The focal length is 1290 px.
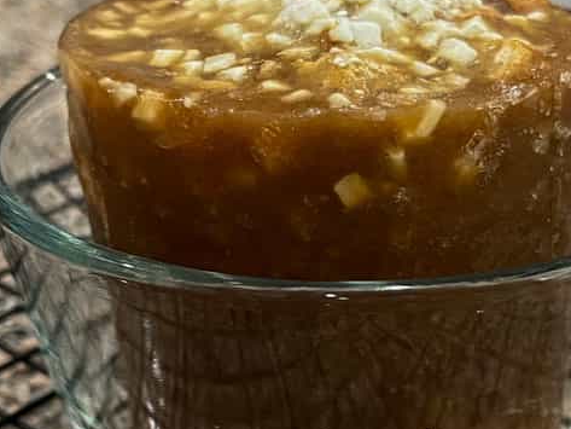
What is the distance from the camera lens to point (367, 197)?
395 mm

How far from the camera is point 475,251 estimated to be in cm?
42

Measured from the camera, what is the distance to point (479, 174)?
1.33 ft

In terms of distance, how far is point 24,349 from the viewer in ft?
1.92

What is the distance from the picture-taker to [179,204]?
418 millimetres

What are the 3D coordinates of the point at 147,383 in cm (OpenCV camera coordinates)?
(-5, 6, 45)

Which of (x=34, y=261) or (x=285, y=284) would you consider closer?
(x=285, y=284)

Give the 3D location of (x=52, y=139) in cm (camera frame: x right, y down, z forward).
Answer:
(-10, -3, 56)

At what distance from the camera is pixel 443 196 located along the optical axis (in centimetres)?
40

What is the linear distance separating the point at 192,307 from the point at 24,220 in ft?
0.22

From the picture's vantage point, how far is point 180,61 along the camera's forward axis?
429mm

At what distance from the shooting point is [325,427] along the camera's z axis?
1.36 ft

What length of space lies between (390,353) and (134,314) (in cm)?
9

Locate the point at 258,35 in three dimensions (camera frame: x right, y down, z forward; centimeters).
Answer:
(-1, -6, 44)

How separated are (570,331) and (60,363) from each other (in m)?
0.18

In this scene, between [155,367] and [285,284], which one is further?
[155,367]

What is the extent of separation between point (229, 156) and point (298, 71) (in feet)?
0.12

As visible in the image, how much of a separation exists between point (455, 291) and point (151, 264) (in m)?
0.09

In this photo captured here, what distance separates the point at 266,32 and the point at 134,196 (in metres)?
0.07

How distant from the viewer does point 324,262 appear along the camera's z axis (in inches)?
16.1
